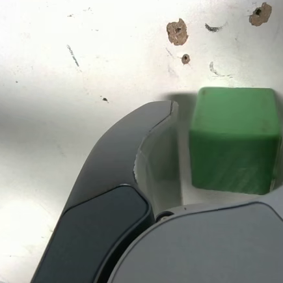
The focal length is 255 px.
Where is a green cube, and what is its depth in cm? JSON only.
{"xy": [234, 138], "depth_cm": 10.7}
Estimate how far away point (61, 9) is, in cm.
13.2
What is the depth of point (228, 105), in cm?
12.4
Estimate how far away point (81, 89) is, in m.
0.161
